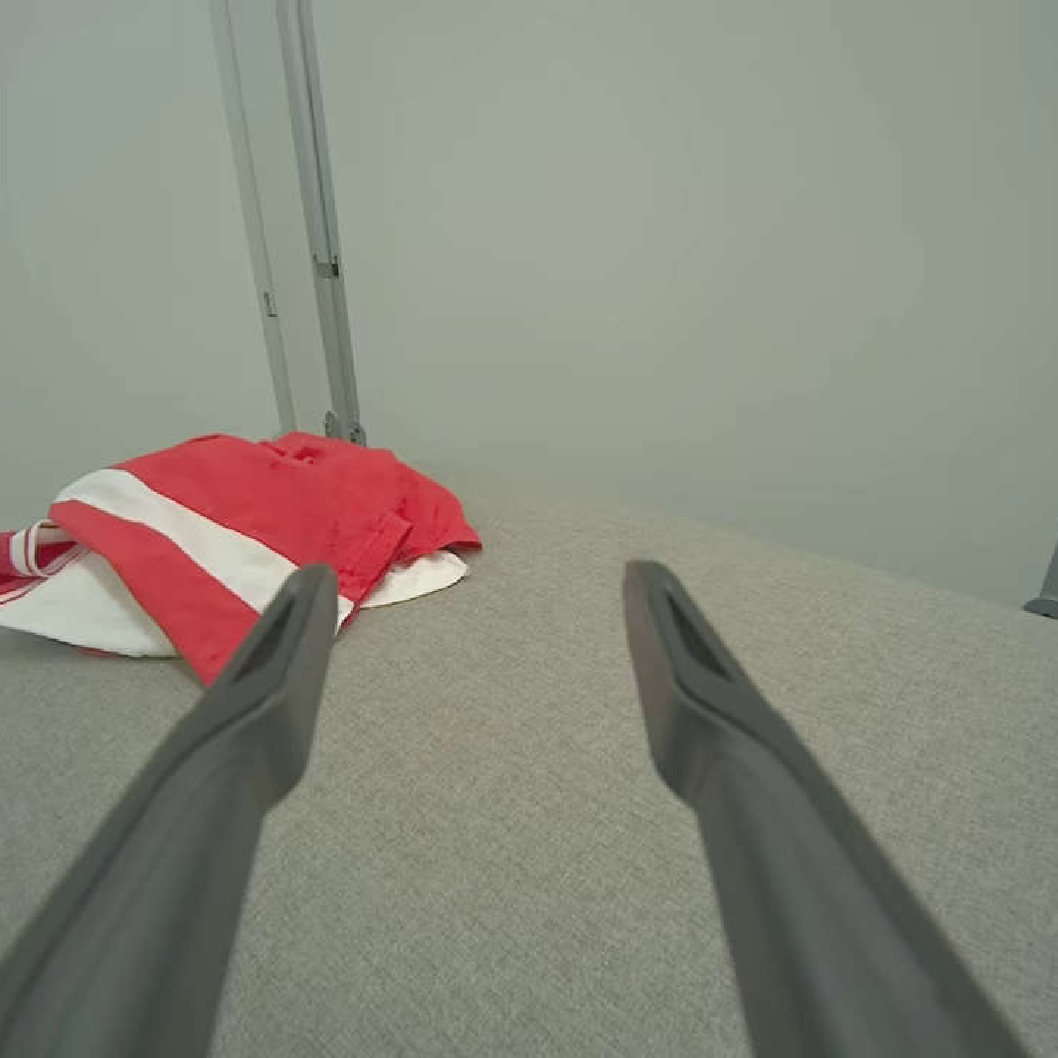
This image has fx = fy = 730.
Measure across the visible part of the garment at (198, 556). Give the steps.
Actual size: about 25.8 cm
Edge pixels: (19, 629), (413, 470)
Apparent size = sqrt((413 - 19)^2 + (629 - 470)^2) = 425 px
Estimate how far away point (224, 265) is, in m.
1.048
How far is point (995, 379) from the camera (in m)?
0.610
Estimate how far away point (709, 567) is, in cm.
45.2
